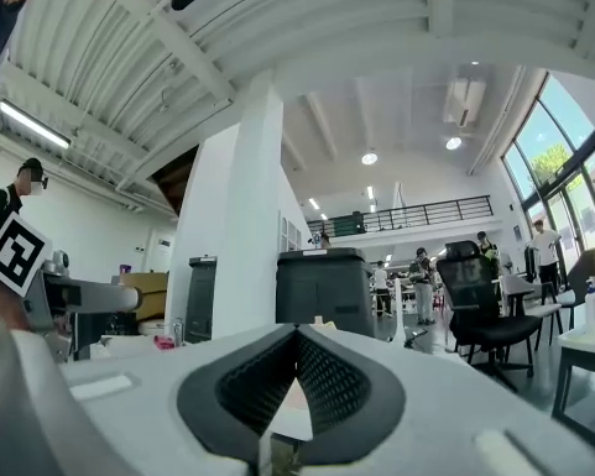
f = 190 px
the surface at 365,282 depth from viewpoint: 0.97 meters
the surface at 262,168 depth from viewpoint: 1.02 meters
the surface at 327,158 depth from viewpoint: 6.71 meters
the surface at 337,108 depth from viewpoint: 4.74 meters
